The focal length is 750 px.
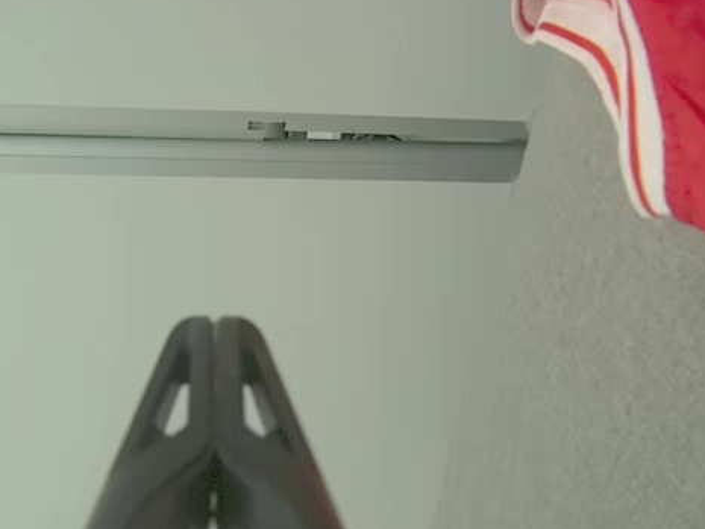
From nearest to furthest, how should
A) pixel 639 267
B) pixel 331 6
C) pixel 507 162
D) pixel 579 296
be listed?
pixel 639 267 → pixel 579 296 → pixel 331 6 → pixel 507 162

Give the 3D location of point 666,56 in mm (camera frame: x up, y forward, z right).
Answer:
(50, 195, 74)

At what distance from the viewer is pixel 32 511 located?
940mm

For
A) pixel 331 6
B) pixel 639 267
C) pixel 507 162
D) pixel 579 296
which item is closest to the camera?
pixel 639 267

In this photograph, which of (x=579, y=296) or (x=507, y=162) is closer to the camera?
(x=579, y=296)

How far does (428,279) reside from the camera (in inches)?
32.47

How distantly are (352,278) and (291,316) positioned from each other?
8.0 centimetres

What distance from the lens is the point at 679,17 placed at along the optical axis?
0.191 meters

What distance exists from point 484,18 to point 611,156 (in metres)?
0.416

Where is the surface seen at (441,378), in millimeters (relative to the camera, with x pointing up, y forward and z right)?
(-133, 898, 102)

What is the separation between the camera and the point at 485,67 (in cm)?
71.2

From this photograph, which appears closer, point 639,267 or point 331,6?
point 639,267

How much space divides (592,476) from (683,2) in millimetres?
182

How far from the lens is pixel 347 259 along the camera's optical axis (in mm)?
799

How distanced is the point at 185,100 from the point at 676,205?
1.828ft

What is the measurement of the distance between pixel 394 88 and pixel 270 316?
0.904 ft

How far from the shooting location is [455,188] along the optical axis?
77.1 cm

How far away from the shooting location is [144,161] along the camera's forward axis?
713mm

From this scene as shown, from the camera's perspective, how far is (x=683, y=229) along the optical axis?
254 millimetres

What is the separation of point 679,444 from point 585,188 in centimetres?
12.2

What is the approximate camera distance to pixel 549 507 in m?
0.336

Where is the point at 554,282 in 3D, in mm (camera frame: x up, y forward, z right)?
(-8, 354, 89)
